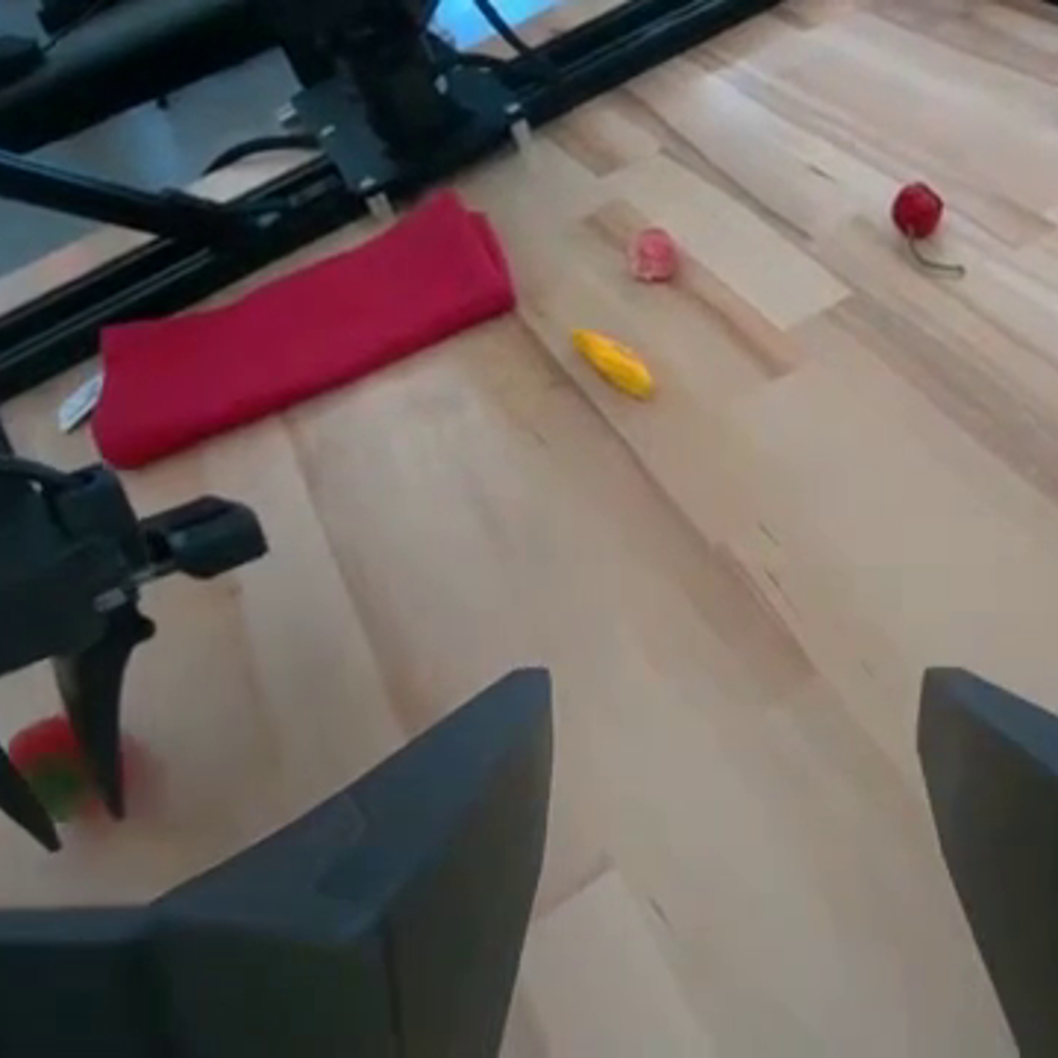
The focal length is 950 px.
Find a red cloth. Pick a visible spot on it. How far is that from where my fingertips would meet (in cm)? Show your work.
Where the fingertips would meet: at (752, 697), depth ~ 10.9 cm
Red cloth: at (207, 368), depth ~ 53.5 cm
Forward = object depth - fingertip depth = 53.5 - 10.9 = 42.6 cm
Right of the fingertips ~ -26.6 cm
Down from the fingertips ~ -11.2 cm
Distance = sqrt(forward**2 + right**2 + down**2) = sqrt(42.6**2 + (-26.6)**2 + (-11.2)**2) = 51.5 cm
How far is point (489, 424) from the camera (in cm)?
46.5
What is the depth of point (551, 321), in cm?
50.5
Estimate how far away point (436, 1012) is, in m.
0.066
